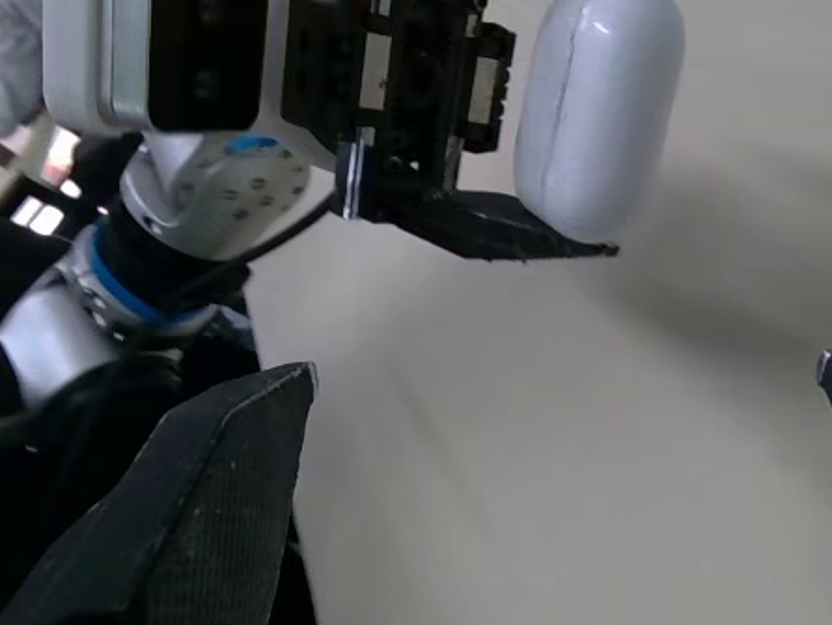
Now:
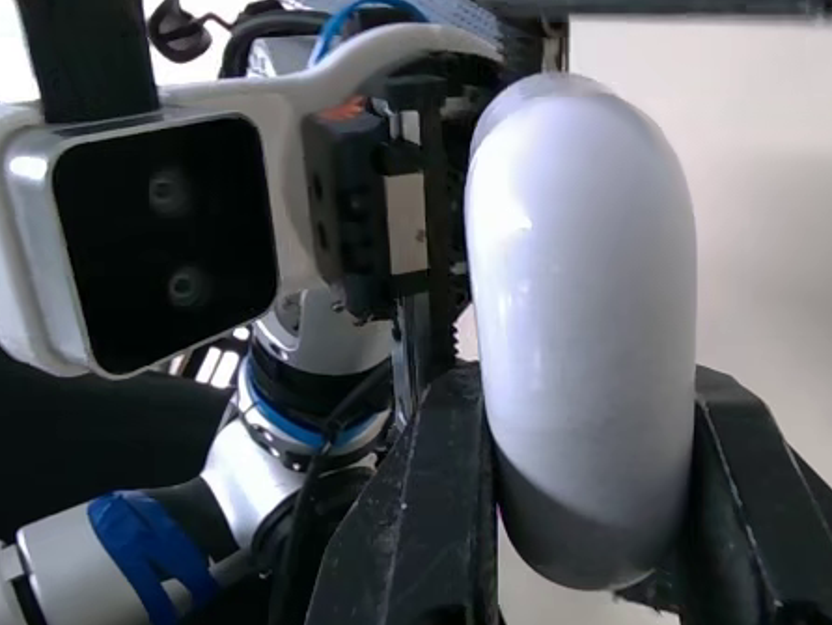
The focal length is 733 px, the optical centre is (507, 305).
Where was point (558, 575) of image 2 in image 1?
on the gripper
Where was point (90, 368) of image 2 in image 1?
moved
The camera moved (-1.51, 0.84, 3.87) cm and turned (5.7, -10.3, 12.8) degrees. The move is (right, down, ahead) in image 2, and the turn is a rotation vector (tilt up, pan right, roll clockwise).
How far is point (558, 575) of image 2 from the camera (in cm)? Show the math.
In image 1: it moves with the camera, so can't triangulate
Depth by eye ≈ 7.1 cm
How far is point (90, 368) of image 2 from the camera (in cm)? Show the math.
In image 1: it moved, so can't triangulate
Depth by eye ≈ 11.9 cm
